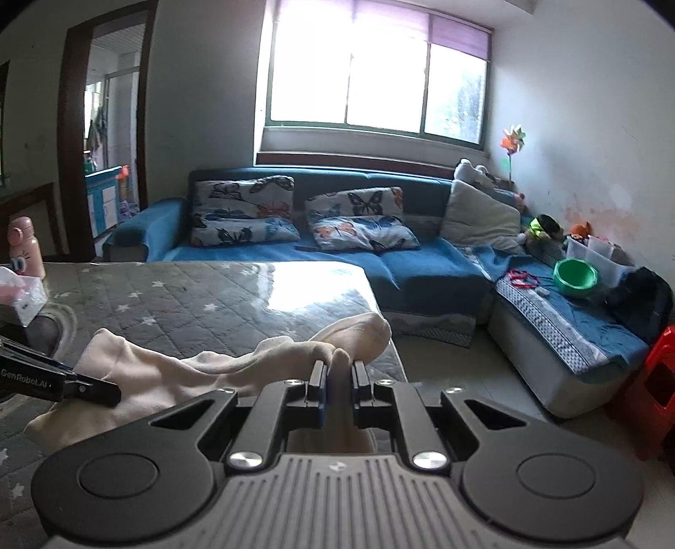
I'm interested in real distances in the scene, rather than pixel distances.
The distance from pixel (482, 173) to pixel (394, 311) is 1362 mm.
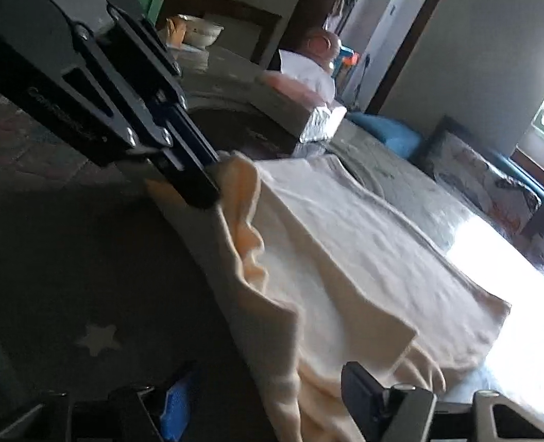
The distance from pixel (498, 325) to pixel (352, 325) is 194 mm.
